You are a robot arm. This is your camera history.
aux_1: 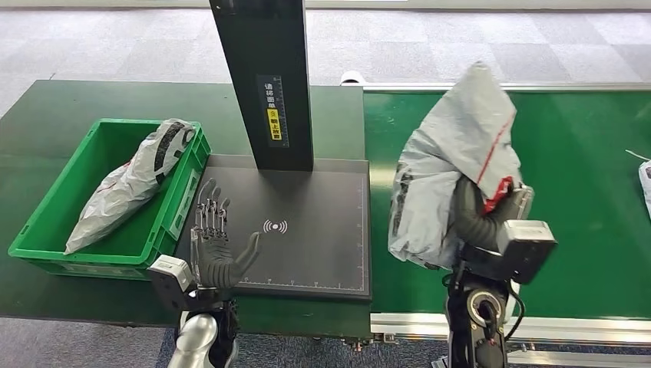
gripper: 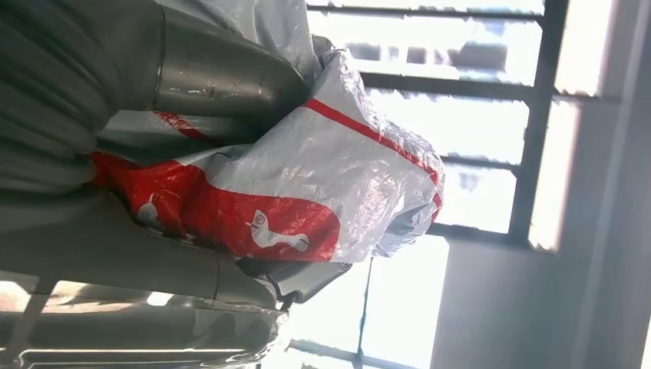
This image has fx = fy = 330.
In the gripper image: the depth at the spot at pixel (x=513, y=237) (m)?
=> 2.38 m
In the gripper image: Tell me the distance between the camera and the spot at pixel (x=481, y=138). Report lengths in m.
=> 2.38 m
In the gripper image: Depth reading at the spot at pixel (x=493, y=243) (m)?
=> 2.42 m
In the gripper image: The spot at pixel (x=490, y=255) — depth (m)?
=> 2.43 m
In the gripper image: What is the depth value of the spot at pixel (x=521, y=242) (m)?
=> 2.36 m
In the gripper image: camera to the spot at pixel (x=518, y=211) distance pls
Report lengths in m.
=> 2.35 m
